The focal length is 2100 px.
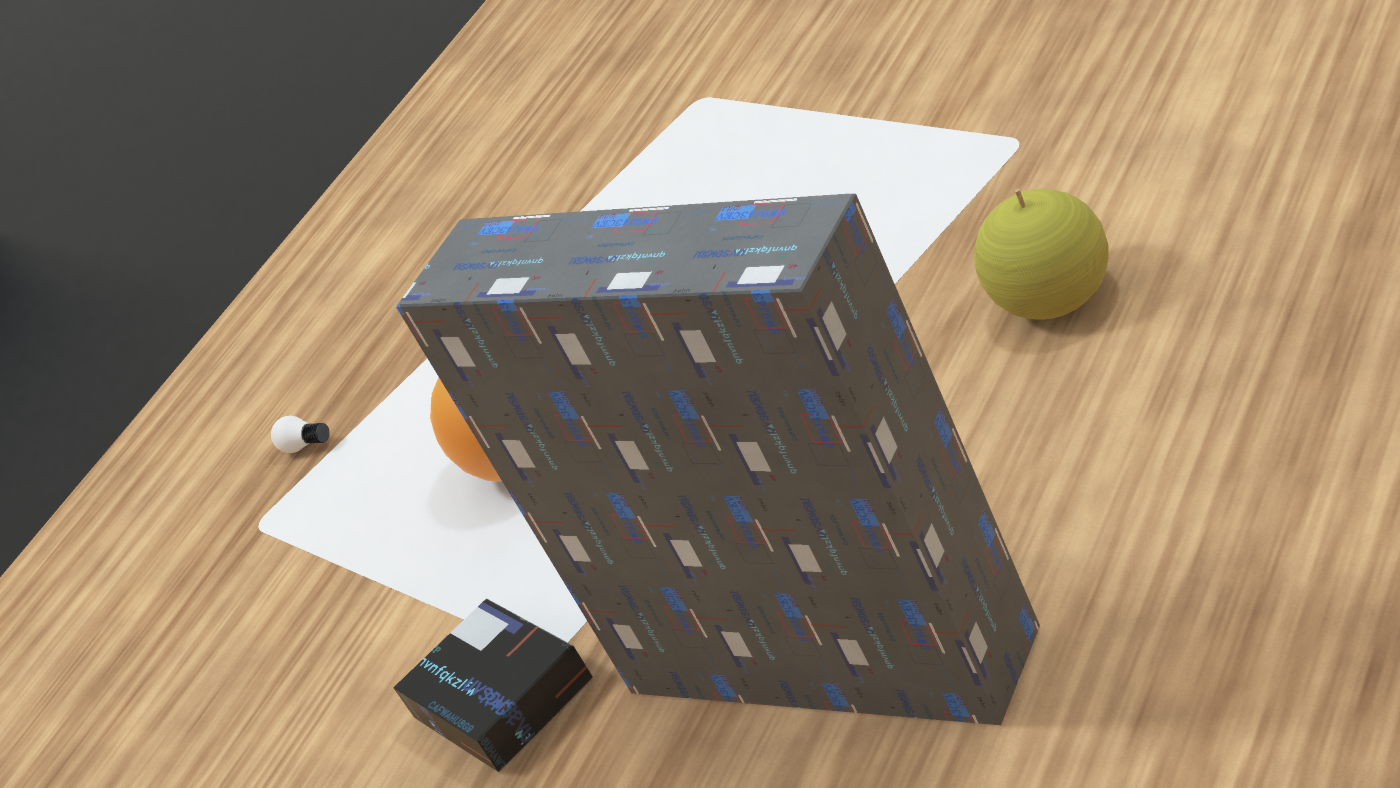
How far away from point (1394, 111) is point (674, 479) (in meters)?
0.472

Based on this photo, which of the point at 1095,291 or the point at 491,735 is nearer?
the point at 491,735

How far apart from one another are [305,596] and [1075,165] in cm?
47.9

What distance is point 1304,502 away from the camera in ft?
2.948

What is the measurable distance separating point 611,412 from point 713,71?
2.007 ft

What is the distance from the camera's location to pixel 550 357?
0.818m

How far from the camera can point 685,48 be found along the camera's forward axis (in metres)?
1.436

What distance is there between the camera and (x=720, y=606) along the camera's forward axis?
2.924 ft

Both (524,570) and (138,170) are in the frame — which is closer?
(524,570)

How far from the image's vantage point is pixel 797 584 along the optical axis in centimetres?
85.8

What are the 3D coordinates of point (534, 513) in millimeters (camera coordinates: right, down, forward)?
(-71, 51, 899)

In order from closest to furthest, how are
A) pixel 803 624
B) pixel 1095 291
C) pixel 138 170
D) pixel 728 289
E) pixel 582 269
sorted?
1. pixel 728 289
2. pixel 582 269
3. pixel 803 624
4. pixel 1095 291
5. pixel 138 170

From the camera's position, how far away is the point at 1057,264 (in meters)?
1.019

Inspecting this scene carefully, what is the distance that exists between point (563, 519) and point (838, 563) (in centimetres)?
12.7

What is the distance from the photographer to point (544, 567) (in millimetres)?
1067

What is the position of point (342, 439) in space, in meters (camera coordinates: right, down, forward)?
(-0.209, 0.027, 1.232)

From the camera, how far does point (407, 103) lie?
1542 mm
